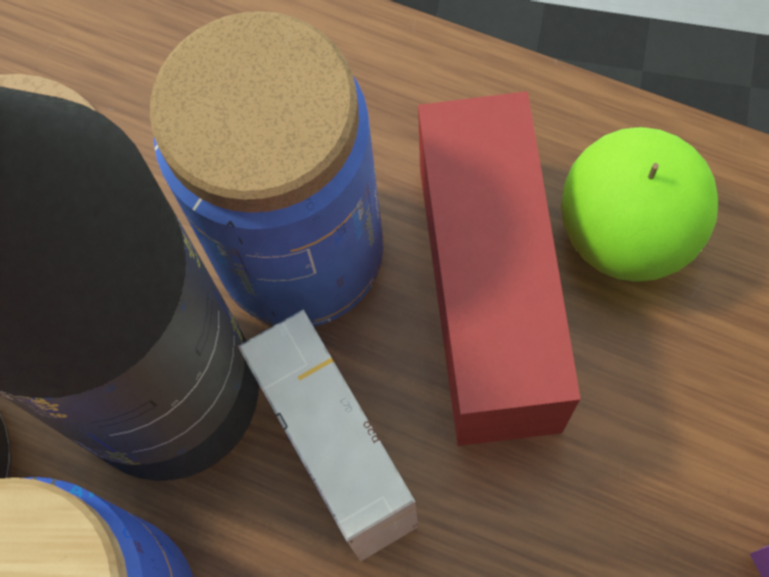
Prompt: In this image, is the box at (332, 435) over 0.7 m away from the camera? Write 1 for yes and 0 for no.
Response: 0

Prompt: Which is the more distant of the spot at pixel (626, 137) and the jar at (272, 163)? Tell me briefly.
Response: The spot at pixel (626, 137) is the more distant one.

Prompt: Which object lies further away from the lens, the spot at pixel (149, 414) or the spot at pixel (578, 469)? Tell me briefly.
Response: It's the spot at pixel (578, 469).

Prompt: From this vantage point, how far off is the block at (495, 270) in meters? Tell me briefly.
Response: I'd say 0.430 m.

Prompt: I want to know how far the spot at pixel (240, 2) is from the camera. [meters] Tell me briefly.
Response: 0.540 m from the camera.

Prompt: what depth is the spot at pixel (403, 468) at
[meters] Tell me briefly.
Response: 0.471 m from the camera.

